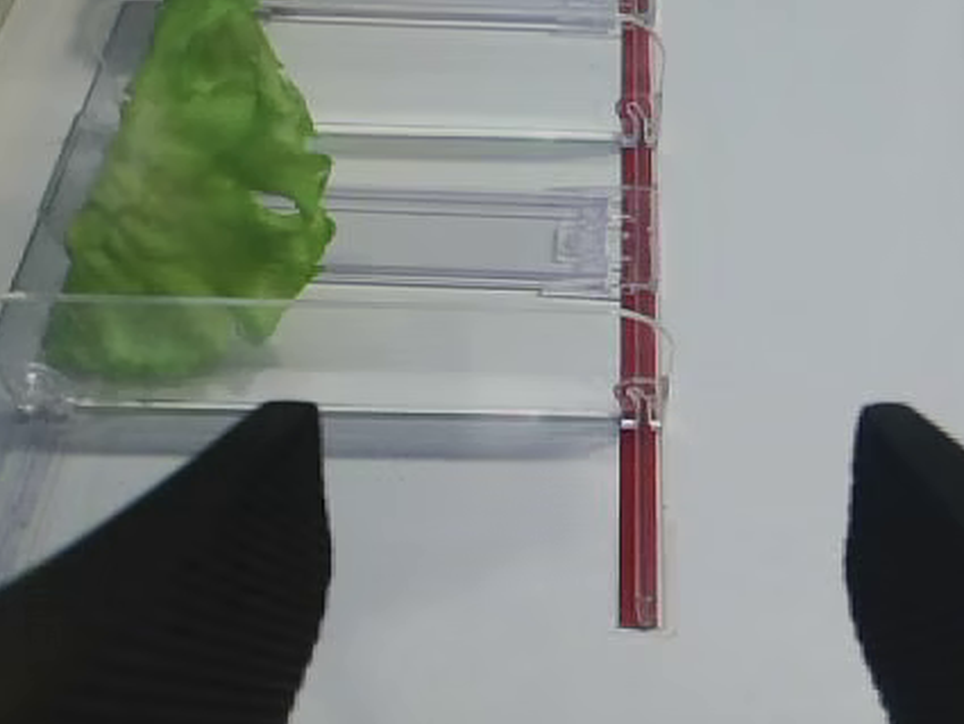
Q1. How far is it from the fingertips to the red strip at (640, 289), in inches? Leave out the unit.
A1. 8.6

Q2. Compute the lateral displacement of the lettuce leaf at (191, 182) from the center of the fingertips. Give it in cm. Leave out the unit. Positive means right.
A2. -10.3

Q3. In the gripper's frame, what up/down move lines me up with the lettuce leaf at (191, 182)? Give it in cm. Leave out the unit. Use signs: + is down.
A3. 2.6

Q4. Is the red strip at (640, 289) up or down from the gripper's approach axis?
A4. down

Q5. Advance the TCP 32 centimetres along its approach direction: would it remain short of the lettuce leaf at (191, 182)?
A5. Nope.

